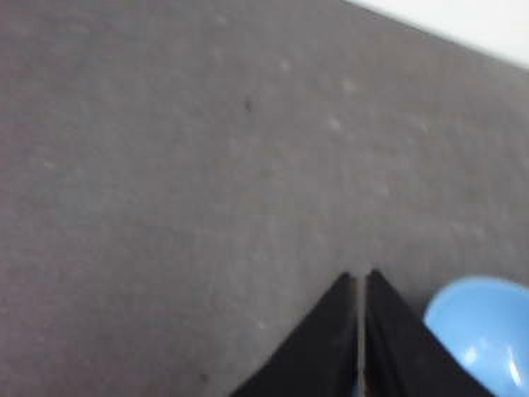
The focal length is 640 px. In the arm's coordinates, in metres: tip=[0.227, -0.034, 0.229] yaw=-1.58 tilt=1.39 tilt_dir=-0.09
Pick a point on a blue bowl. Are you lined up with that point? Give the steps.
Blue bowl: pixel (519, 345)
Where the gripper would land if lowered vertically: below the image
Offset right in the image ≈ 0.180 m
Offset up in the image ≈ 0.186 m
Image right, in the arm's axes = (cos(yaw), sin(yaw)) = (cos(-1.58), sin(-1.58)) = (-0.009, -1.000)
Image up, in the arm's axes = (-sin(yaw), cos(yaw)) = (1.000, -0.009)
Move = offset right * image right + offset up * image up = 0.180 * (-0.009, -1.000) + 0.186 * (1.000, -0.009) = (0.184, -0.182) m
Target = tip + move = (0.227, -0.034) + (0.184, -0.182) = (0.411, -0.216) m
Length of the move = sqrt(0.184^2 + (-0.182)^2) = 0.259 m
Lined up (within 0.02 m)? 0.259 >= 0.02, so no
